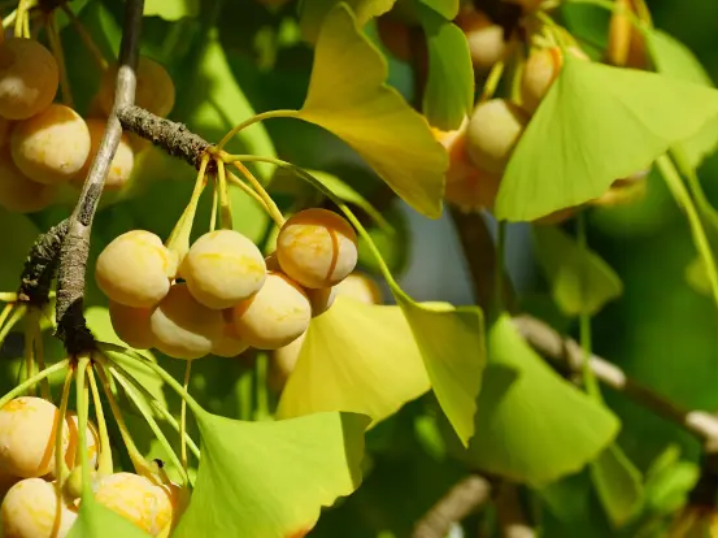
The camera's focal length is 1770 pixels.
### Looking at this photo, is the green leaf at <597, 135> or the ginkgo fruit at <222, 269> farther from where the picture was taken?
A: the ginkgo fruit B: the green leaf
B

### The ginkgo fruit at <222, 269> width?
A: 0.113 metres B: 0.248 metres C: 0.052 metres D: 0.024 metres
D

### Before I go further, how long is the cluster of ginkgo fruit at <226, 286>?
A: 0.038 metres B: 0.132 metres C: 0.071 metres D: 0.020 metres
C

